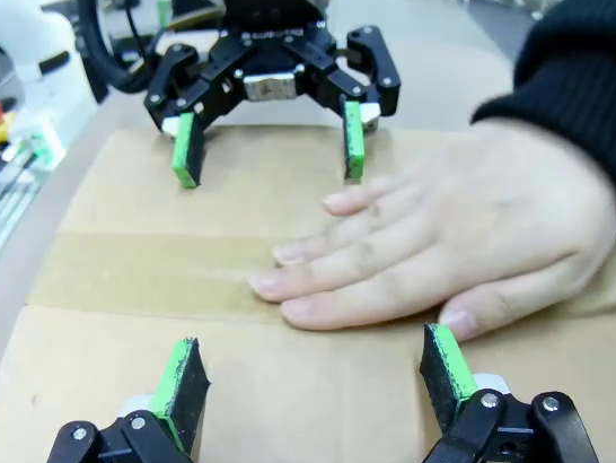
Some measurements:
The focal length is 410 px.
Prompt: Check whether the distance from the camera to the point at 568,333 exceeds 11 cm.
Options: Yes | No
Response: Yes

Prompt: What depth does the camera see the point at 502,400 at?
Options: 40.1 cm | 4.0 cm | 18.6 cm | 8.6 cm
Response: 8.6 cm

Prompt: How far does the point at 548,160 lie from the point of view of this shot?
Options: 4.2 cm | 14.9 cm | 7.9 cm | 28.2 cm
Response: 14.9 cm

